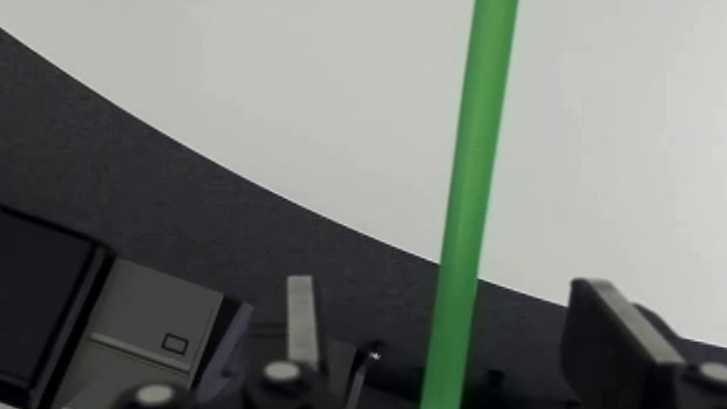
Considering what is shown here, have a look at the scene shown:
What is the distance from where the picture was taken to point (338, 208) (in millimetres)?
580

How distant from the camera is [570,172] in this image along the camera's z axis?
461 mm

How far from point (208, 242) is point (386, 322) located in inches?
29.33

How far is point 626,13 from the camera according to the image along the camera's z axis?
0.344 meters

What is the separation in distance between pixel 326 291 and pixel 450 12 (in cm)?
258.1

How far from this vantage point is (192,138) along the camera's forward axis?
1.784 feet

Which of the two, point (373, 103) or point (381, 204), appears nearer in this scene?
point (373, 103)

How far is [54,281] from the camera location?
2961 mm

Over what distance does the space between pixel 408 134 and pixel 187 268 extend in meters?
2.751

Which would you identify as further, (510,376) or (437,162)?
(510,376)

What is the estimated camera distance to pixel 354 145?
1.627 feet

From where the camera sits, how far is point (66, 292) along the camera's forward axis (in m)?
2.950

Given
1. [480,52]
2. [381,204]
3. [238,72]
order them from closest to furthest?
1. [480,52]
2. [238,72]
3. [381,204]

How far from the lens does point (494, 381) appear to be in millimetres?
3214

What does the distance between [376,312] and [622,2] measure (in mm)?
2656

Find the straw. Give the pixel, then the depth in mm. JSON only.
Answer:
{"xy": [489, 77], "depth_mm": 149}

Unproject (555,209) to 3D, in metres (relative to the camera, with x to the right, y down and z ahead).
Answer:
(0.115, 0.003, 0.499)

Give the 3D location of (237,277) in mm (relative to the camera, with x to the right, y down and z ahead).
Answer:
(-484, 278, 3026)
